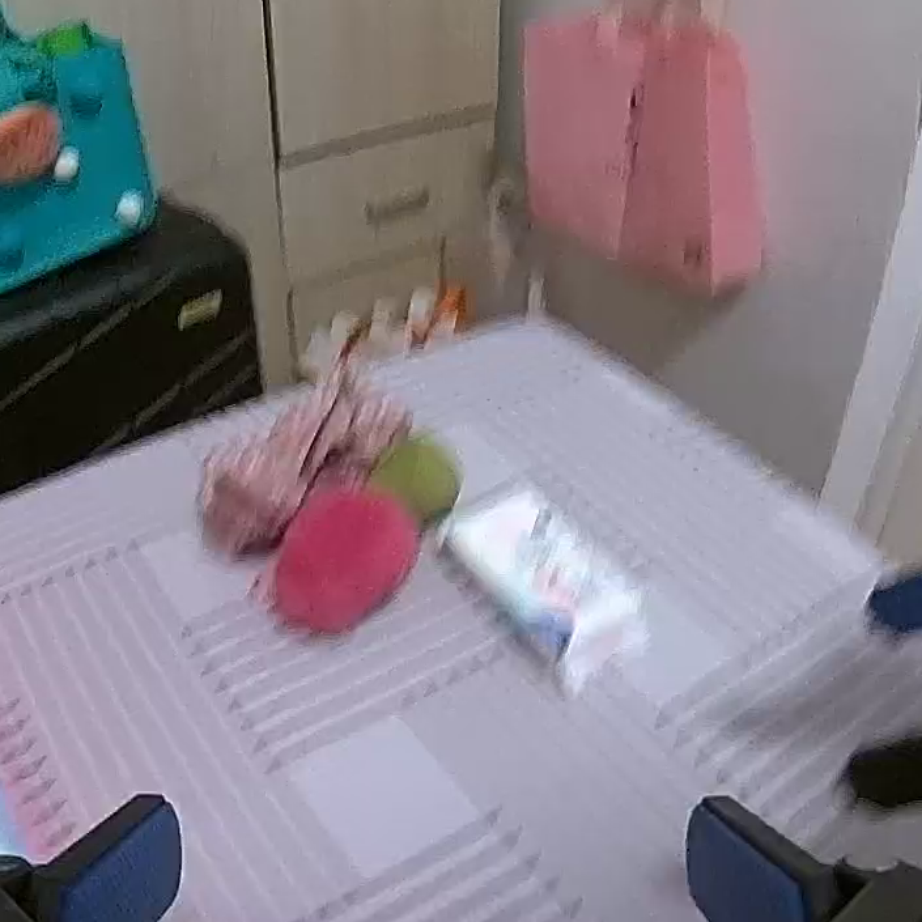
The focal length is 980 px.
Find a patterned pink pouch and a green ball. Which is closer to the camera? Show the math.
Patterned pink pouch: at (290, 451), depth ≈ 36.6 cm
Green ball: at (421, 474), depth ≈ 40.6 cm
Depths: 36.6 < 40.6
Answer: patterned pink pouch
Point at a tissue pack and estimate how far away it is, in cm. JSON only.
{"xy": [546, 585], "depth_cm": 37.6}
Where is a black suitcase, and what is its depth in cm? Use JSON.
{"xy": [94, 353], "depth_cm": 89.1}
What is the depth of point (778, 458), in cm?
108.0
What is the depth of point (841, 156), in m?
0.817
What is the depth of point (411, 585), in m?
0.406
